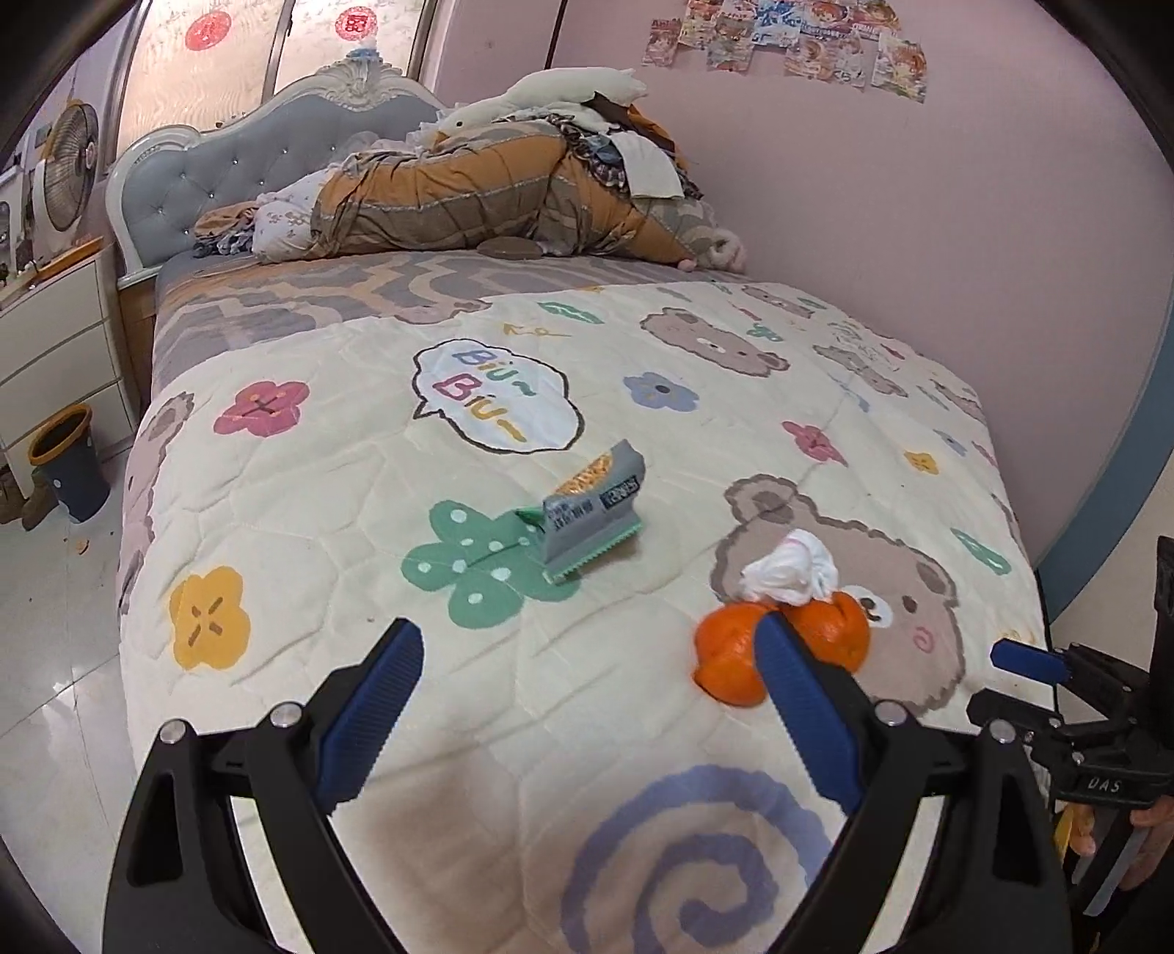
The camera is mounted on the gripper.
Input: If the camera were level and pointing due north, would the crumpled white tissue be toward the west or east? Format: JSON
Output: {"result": "east"}
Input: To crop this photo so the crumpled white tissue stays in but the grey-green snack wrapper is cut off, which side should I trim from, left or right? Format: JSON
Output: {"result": "left"}
